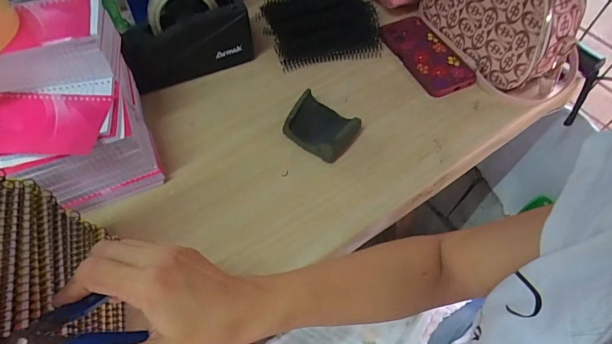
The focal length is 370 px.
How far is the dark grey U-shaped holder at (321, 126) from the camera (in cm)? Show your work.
Opposite edges: (290, 110), (350, 145)
Physical size ≈ 9.5 cm
Apparent size = √((350 - 290)² + (145 - 110)²) = 69 px
Distance = focal length × physical size / apparent size = 370 × 9.5 / 69 = 50.9 cm
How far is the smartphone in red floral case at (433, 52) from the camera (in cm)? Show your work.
Opposite edges: (392, 22), (458, 90)
Physical size ≈ 14.9 cm
Apparent size = √((458 - 392)² + (90 - 22)²) = 95 px
Distance = focal length × physical size / apparent size = 370 × 14.9 / 95 = 58.0 cm
